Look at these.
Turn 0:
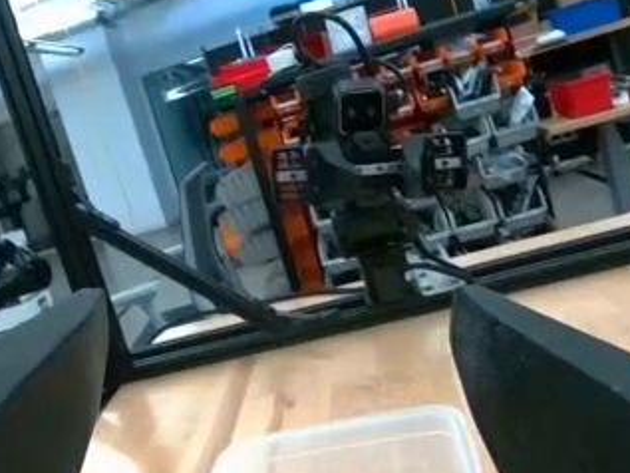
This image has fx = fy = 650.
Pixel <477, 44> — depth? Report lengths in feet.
6.9 feet
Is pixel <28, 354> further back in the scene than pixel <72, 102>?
no
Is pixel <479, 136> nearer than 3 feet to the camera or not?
no
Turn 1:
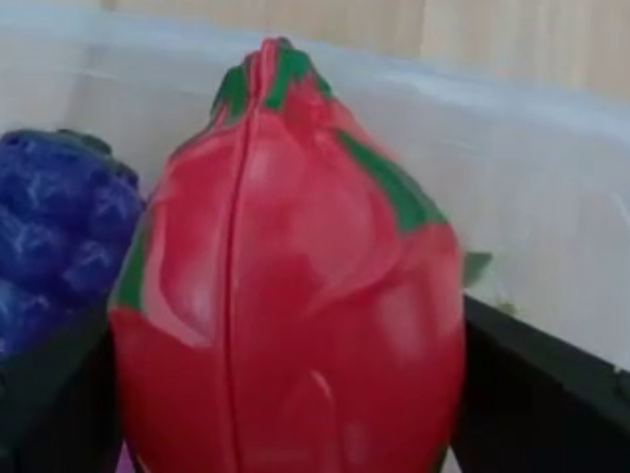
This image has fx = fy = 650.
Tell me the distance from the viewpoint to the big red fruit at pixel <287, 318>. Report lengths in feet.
0.2 feet
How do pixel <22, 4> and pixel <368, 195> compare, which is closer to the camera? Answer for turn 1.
pixel <368, 195>
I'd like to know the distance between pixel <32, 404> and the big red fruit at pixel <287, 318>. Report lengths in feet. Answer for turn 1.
0.1 feet
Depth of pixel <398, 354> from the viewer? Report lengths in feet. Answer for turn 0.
2.2 feet
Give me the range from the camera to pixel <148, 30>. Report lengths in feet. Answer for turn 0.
15.0 feet
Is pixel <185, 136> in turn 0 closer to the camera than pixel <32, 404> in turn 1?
no
